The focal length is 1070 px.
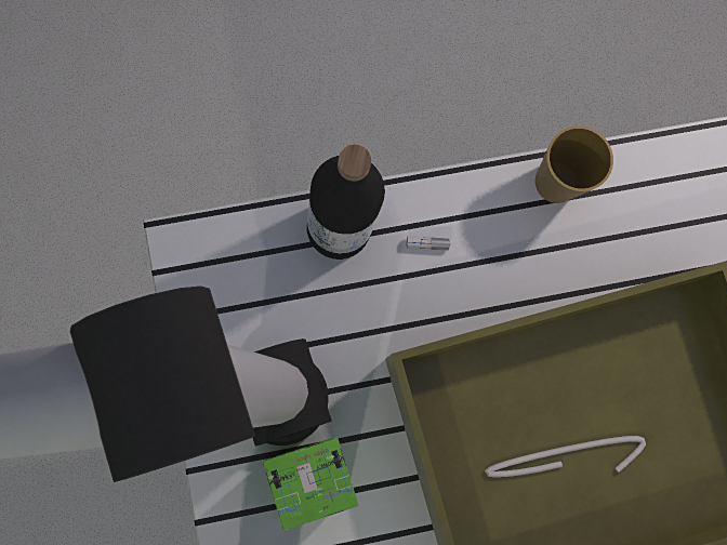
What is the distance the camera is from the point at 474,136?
214.3 cm

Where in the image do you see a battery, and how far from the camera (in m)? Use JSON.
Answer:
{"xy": [427, 242], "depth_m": 1.258}

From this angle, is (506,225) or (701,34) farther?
(701,34)

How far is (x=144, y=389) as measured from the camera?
558 millimetres

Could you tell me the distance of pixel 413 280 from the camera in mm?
1264

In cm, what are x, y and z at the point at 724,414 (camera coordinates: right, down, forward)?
(42.6, 16.8, 126.1)

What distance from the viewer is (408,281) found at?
1.263 meters

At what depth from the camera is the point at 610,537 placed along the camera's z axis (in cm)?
122.8

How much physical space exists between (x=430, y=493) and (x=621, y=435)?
0.250 m

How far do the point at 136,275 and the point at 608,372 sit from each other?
1.078 metres

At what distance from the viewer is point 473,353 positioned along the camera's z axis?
1.252 metres

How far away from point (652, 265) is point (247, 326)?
491 millimetres

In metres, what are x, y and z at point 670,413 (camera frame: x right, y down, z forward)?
(0.361, 0.166, 1.257)

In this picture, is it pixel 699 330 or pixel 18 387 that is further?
pixel 699 330

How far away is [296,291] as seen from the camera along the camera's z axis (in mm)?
1252

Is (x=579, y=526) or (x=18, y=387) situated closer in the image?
(x=18, y=387)

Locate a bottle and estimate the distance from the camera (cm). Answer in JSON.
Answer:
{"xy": [344, 203], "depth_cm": 104.6}

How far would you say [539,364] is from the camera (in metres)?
1.255

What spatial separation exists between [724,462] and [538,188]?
38.8cm

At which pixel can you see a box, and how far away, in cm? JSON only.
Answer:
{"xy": [309, 483], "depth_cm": 101.3}
